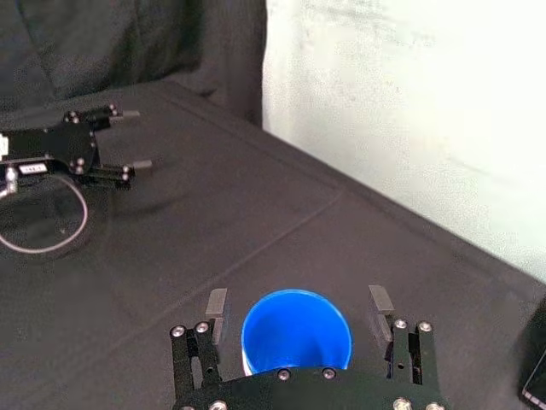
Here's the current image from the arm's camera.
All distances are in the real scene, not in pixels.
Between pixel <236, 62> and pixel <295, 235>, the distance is 62 cm.
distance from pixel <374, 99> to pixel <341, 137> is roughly 14 cm
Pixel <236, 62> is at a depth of 86 cm.
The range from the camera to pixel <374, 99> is 72 cm.
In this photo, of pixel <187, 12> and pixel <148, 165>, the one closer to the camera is pixel <148, 165>.
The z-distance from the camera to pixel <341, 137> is 84 cm.
